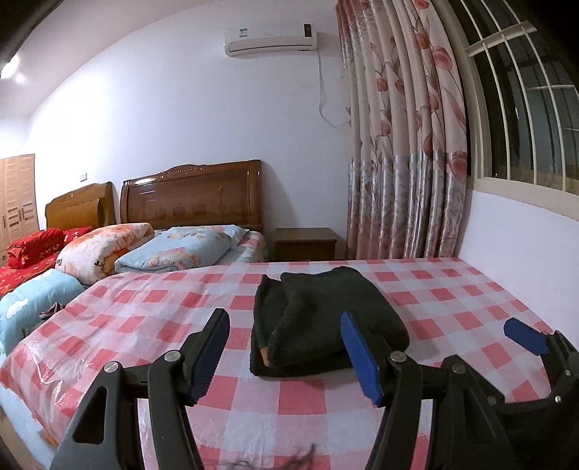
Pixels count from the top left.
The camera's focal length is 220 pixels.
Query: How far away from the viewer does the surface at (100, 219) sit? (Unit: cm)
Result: 180.3 cm.
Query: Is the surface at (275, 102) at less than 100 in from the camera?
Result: Yes.
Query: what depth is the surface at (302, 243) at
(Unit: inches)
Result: 63.2 in.
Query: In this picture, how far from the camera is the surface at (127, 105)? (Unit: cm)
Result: 155.6 cm.
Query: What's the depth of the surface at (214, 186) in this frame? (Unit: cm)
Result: 174.6 cm.
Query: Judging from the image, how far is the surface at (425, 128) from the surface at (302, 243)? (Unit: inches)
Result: 46.0 in.
